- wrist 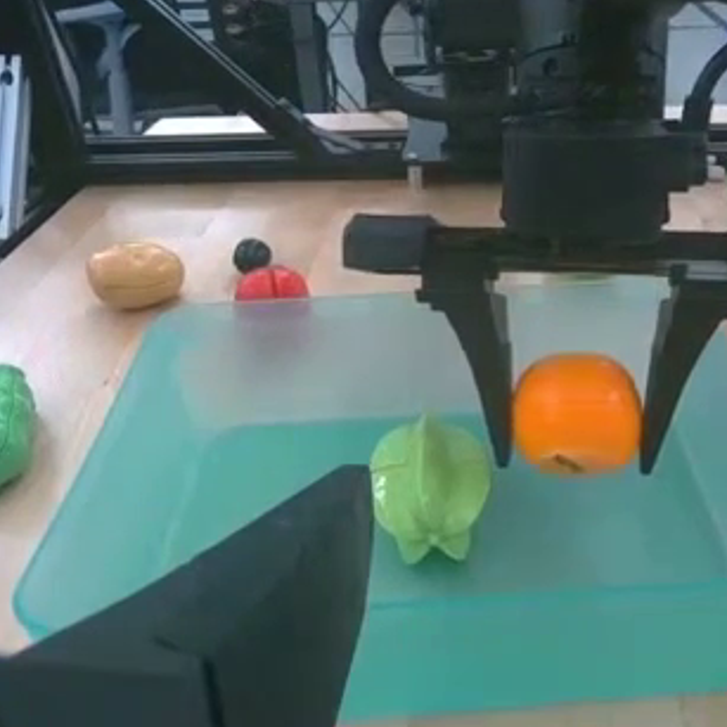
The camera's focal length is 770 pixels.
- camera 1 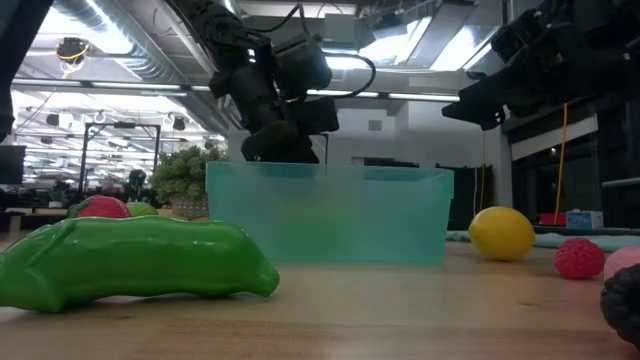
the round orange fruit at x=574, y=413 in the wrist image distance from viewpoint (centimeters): 29.3
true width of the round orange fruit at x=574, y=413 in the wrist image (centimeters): 4.9
